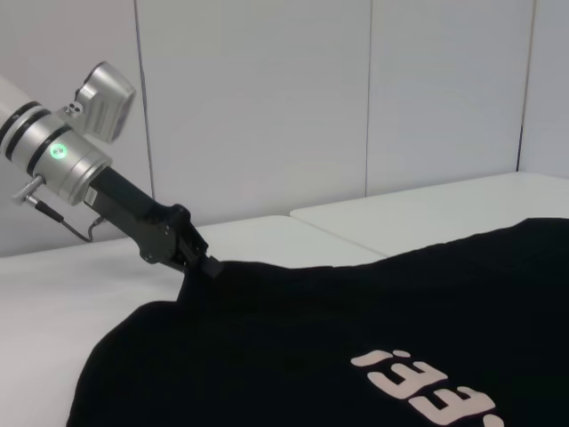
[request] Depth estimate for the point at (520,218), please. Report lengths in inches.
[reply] 32.8 inches
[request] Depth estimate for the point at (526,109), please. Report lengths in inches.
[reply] 45.1 inches
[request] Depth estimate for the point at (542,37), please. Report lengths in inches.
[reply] 42.8 inches
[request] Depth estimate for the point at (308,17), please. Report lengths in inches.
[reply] 33.5 inches
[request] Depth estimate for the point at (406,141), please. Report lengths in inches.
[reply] 40.0 inches
